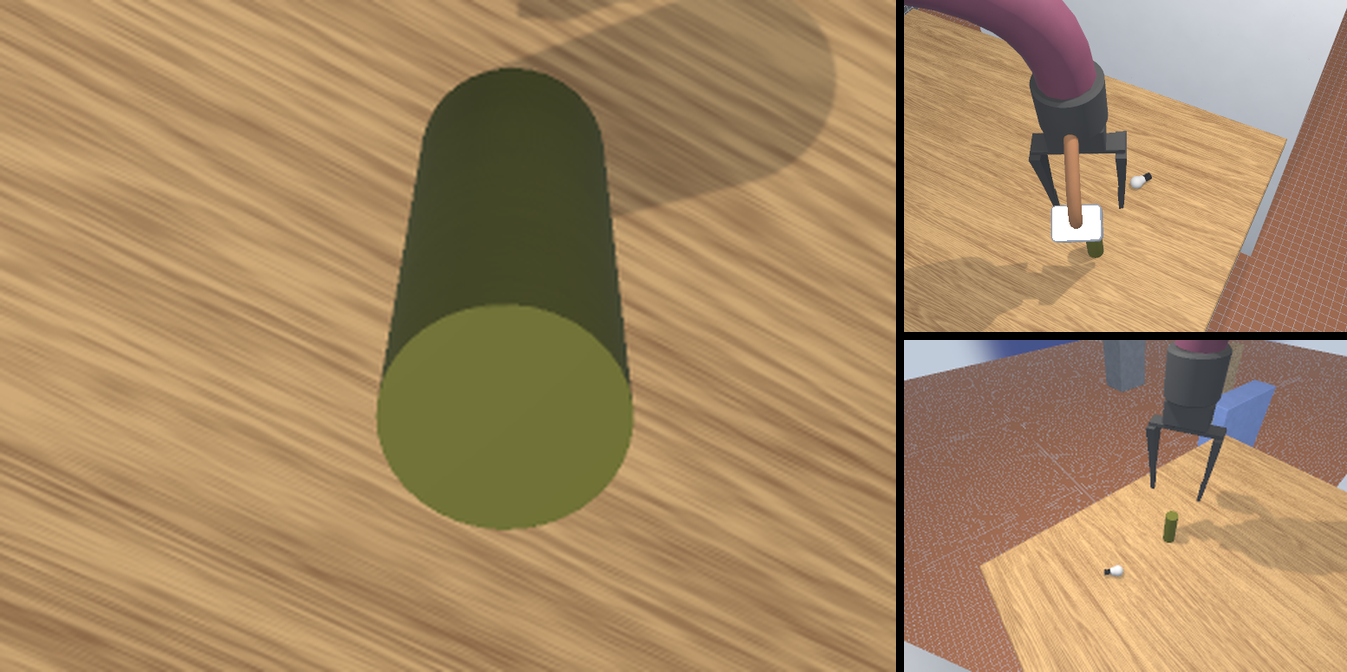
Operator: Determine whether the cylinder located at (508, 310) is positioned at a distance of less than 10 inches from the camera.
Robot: yes
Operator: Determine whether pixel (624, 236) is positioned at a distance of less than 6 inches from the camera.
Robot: no
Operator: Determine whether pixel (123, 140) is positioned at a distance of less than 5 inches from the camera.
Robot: no
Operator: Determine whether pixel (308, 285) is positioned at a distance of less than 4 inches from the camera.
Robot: no
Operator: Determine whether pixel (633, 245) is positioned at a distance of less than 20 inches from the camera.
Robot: yes
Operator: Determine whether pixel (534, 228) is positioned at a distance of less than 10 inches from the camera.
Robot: yes
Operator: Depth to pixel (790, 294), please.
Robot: 8.7 inches
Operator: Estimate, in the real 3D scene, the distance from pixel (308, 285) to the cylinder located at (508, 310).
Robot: 3.2 inches
